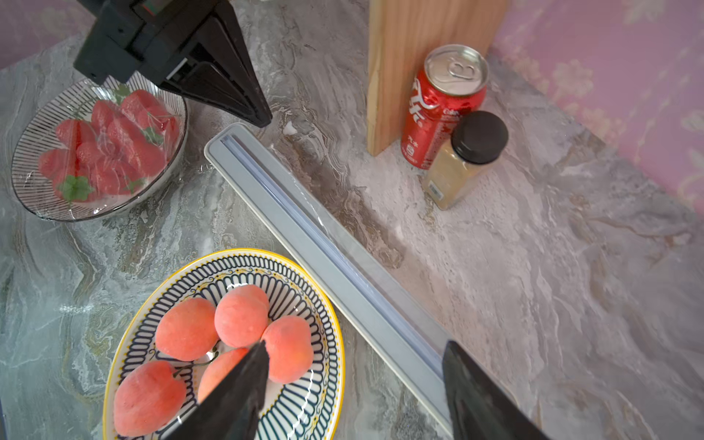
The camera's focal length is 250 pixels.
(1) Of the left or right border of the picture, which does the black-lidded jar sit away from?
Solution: left
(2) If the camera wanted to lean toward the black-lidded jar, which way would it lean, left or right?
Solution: right
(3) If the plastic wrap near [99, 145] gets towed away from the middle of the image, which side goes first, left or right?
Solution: left
